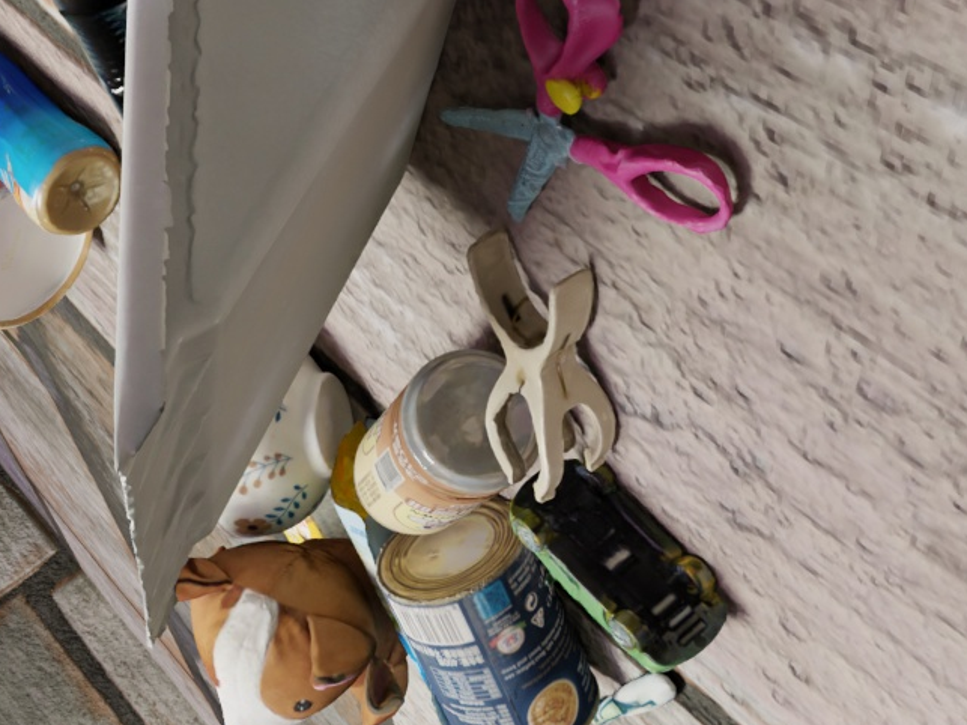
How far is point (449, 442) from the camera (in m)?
0.559
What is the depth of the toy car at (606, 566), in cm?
53.0
